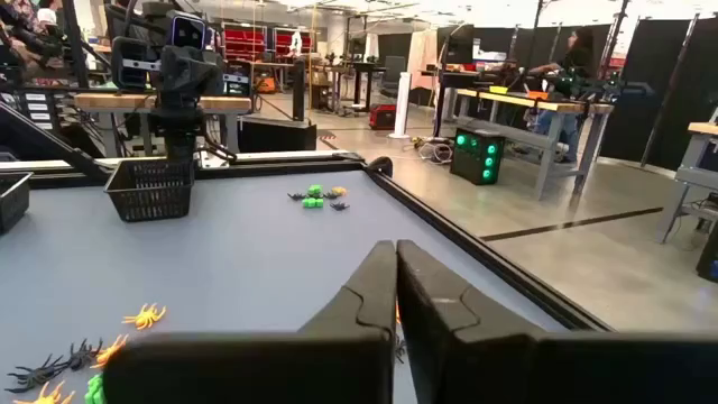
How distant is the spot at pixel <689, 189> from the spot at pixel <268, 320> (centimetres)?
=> Approximately 332.2 cm.
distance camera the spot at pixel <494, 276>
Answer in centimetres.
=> Its depth is about 44.8 cm.
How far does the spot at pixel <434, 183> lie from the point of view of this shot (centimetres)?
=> Around 343.9 cm.
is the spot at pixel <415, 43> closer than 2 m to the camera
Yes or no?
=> No
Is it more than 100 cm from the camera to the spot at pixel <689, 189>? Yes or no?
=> Yes
